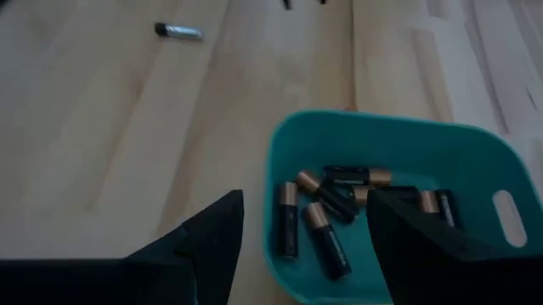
Q1. What's the depth of the single small battery at <178, 31> in this frame?
A) 14.3 centimetres
B) 26.1 centimetres
A1. B

Q2. Depth estimate for the spot at <108, 150>, please.
A) 20.5 centimetres
B) 11.4 centimetres
A2. A

Q3. Between the spot at <477, 43> and the spot at <516, 113>, which is further from where the shot was taken?
A) the spot at <516, 113>
B) the spot at <477, 43>
A3. B

Q4. Next: the spot at <273, 281> or the spot at <342, 100>, which is closer to the camera?
A) the spot at <273, 281>
B) the spot at <342, 100>
A4. A

Q5. The spot at <260, 291> — depth?
A) 68.1 centimetres
B) 43.1 centimetres
C) 27.3 centimetres
D) 17.2 centimetres
A5. D

Q6. What's the range from the camera to the spot at <376, 55>?
A) 28.1 centimetres
B) 13.6 centimetres
A6. A

